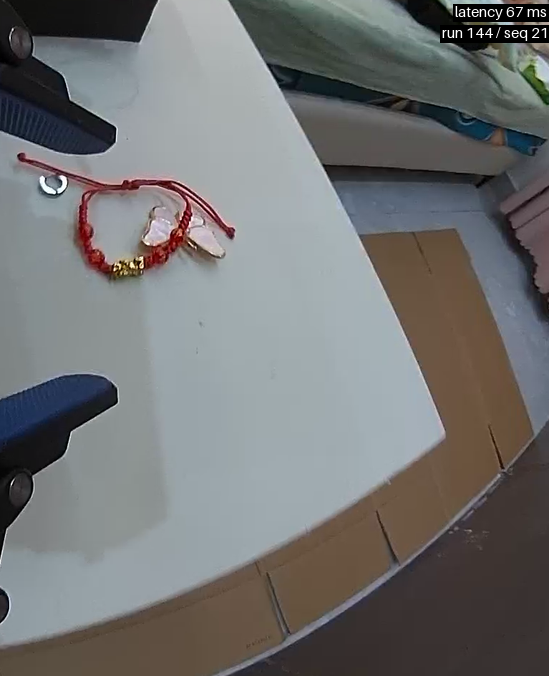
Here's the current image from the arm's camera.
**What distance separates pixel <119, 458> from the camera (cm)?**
15.6

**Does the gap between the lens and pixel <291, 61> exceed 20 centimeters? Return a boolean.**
true

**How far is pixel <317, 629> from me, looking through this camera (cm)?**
62.2

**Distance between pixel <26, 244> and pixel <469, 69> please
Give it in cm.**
84.4

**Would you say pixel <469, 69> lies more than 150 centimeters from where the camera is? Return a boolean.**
false

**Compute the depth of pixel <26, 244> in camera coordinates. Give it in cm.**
16.2

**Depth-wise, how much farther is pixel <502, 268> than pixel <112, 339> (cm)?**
117.3

